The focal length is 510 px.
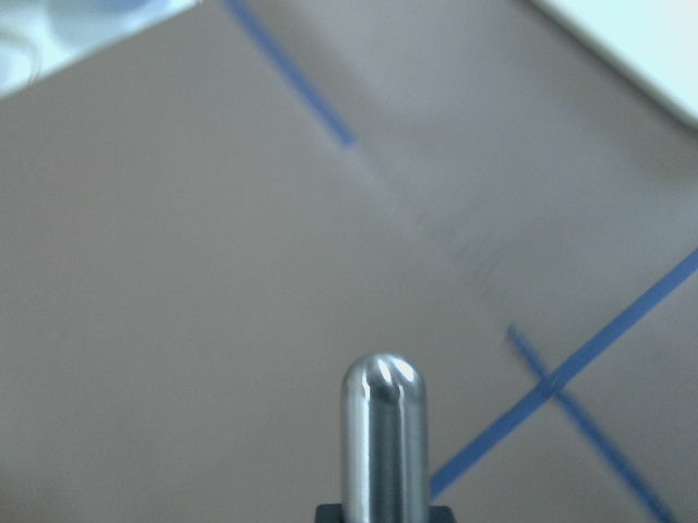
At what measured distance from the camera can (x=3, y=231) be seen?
33.2cm

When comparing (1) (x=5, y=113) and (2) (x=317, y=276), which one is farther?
(1) (x=5, y=113)

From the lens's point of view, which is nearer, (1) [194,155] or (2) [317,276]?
(2) [317,276]

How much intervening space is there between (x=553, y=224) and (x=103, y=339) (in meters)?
0.29

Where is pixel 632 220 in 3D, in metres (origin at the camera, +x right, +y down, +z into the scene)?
(0.186, -0.029, 0.334)

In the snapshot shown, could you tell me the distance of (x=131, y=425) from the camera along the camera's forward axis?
0.28 m

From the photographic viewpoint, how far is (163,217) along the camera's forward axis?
1.102 ft

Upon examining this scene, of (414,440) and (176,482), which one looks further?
(176,482)

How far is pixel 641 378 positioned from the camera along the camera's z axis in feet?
0.96

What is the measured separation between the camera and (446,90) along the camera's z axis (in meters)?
0.38

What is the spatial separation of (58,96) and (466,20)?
322 mm

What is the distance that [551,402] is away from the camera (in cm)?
28.6

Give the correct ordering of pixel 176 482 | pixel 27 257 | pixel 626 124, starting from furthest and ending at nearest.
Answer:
pixel 626 124 > pixel 27 257 > pixel 176 482

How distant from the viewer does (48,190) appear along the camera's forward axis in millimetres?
345

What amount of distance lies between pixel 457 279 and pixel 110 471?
225 millimetres

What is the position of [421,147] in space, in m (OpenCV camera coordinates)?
(0.051, -0.083, 0.358)

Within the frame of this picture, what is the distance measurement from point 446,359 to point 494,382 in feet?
0.10

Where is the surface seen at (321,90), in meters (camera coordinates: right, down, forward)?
(-0.021, -0.130, 0.380)

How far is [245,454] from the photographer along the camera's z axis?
0.28 metres

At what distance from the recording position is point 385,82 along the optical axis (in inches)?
15.10

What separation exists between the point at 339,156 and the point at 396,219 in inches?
2.50

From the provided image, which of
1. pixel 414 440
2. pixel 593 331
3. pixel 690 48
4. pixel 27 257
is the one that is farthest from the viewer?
pixel 690 48

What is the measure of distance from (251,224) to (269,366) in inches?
3.75
